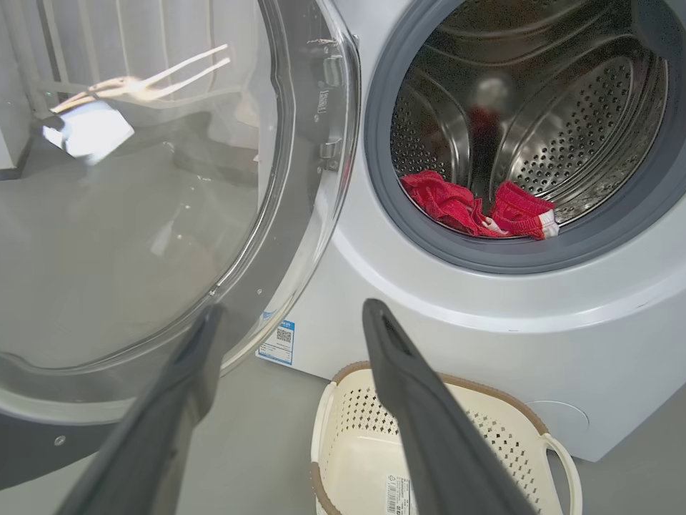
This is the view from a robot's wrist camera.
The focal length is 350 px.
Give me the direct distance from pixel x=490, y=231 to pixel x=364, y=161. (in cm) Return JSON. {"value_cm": 19.5}
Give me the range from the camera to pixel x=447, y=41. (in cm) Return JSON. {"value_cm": 56.4}
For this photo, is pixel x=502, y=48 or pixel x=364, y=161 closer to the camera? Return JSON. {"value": "pixel x=364, y=161"}
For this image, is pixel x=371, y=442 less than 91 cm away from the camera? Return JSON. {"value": true}
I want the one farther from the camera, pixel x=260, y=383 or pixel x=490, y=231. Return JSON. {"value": "pixel x=260, y=383"}
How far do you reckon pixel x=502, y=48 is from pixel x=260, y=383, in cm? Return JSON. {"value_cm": 66.6}
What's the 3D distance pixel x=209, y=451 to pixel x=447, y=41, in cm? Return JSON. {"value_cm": 71.5}
